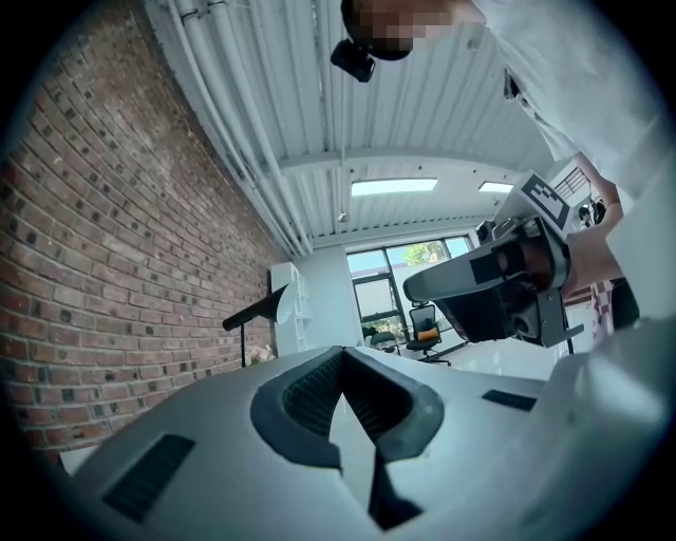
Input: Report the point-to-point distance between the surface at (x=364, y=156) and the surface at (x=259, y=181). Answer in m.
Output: Somewhere around 1.18 m.
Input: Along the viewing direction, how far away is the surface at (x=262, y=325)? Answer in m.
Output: Depth: 1.48 m.
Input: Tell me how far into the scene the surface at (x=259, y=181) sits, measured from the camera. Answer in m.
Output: Roughly 1.41 m.
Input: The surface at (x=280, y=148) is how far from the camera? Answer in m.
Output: 1.49 m, roughly.
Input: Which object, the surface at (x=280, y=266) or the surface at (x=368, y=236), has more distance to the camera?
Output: The surface at (x=368, y=236) is the more distant one.
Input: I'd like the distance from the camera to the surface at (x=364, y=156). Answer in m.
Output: Around 1.59 m.
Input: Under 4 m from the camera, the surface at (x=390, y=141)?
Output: yes
